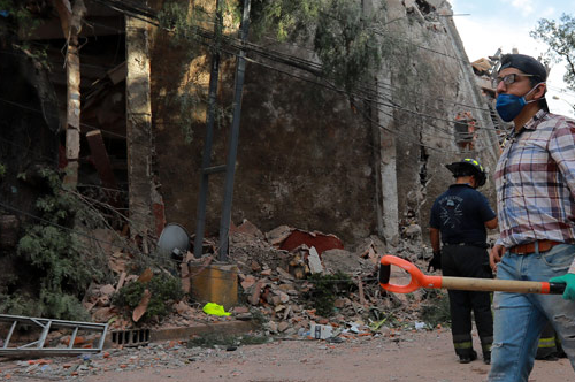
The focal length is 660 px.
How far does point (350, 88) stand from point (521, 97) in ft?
32.7

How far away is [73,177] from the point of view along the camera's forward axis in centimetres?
1093

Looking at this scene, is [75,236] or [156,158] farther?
[156,158]

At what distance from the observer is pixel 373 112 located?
14.1m

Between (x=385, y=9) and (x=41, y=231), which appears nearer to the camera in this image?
(x=41, y=231)

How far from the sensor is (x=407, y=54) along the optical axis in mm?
13494

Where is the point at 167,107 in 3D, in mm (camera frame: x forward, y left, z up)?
(12580, 2310, 1602)

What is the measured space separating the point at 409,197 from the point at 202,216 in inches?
214

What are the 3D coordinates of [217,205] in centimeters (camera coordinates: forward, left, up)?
(1279, 136, -28)

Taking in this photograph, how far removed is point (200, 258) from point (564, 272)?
8.73 meters

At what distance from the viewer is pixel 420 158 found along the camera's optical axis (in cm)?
1506

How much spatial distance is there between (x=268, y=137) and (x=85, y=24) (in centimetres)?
408

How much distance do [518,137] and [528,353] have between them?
94 cm

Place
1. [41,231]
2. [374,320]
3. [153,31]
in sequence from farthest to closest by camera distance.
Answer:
[153,31] → [374,320] → [41,231]

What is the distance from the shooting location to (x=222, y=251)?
35.2 feet

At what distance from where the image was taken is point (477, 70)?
770 inches

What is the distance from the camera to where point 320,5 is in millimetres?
12173

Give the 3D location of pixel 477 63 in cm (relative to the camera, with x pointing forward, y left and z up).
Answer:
(1948, -559, 374)

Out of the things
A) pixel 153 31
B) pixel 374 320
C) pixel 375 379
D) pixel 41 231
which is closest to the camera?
pixel 375 379

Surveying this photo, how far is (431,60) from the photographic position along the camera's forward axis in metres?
16.0

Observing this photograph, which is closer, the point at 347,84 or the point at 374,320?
the point at 374,320

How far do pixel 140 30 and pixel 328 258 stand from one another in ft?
18.1

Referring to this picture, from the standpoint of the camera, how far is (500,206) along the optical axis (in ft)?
9.83
